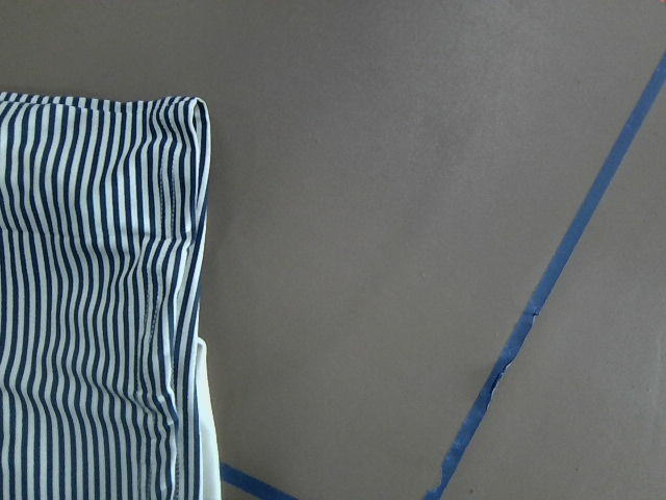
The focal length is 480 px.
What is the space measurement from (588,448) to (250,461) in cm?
22.2

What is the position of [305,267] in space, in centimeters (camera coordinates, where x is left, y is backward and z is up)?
(1.8, -29.6, -1.2)

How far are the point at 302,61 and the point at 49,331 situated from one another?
0.217 metres

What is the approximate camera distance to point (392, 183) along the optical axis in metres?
0.302

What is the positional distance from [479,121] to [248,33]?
0.154 meters

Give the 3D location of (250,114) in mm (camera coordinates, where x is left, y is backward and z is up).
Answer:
(51, -290, 81)

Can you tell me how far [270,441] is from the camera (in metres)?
0.294

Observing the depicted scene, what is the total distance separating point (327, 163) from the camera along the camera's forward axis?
11.68 inches

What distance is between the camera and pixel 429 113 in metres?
0.305

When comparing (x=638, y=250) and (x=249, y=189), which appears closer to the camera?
(x=249, y=189)

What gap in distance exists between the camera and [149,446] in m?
0.276

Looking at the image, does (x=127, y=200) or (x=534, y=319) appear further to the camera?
(x=534, y=319)

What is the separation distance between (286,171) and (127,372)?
147 millimetres

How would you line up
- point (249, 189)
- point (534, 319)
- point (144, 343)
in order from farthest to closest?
point (534, 319), point (249, 189), point (144, 343)

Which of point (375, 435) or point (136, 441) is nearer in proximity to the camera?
point (136, 441)

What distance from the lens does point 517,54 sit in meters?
0.312

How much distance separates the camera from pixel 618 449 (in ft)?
1.059

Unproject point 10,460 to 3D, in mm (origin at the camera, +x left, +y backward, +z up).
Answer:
(179, -264, -117)

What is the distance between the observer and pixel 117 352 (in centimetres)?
27.1

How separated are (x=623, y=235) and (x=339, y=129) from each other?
0.203 meters

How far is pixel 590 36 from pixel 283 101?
209 mm

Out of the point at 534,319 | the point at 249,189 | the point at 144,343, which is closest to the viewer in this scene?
the point at 144,343

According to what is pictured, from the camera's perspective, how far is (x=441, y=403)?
0.307 m
